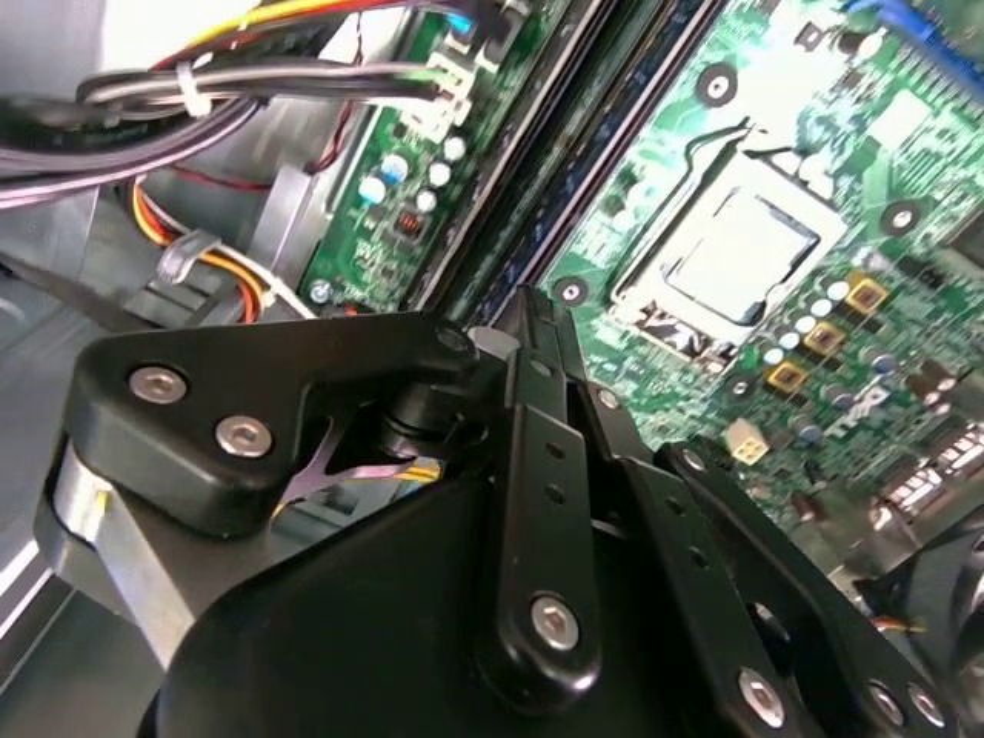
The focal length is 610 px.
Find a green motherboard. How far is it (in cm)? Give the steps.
Location: (771, 283)
Opposite edges: (701, 434), (949, 75)
Apparent span = sqrt((949 - 701)^2 + (434 - 75)^2) = 436 px
Actual span: about 13.6 cm
Distance from the camera = focal length * actual span / apparent span = 610 * 13.6 / 436 = 19.0 cm
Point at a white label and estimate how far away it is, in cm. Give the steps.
Location: (872, 398)
Opposite edges: (830, 436), (884, 387)
Apparent span = sqrt((884 - 830)^2 + (436 - 387)^2) = 73 px
Actual span: about 2.6 cm
Distance from the camera = focal length * actual span / apparent span = 610 * 2.6 / 73 = 21.7 cm
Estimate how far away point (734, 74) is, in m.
0.171
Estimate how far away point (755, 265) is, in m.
0.195
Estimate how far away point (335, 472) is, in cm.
10.5
